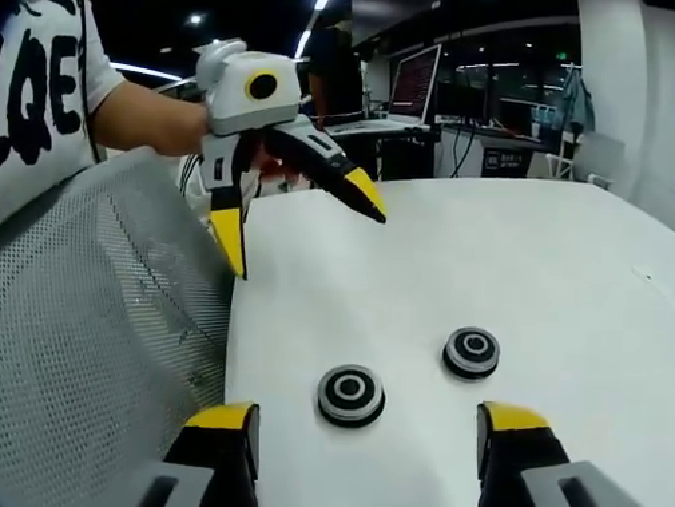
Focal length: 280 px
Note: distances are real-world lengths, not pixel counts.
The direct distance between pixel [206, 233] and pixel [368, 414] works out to 27.9 cm.
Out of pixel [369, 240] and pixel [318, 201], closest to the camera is pixel [369, 240].
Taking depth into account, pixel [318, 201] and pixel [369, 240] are 18.6 cm apart.
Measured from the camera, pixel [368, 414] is 15.1 cm away.
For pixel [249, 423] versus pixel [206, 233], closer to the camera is pixel [249, 423].
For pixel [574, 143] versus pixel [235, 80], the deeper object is pixel [574, 143].
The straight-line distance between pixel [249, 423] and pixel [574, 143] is 262.1 cm.
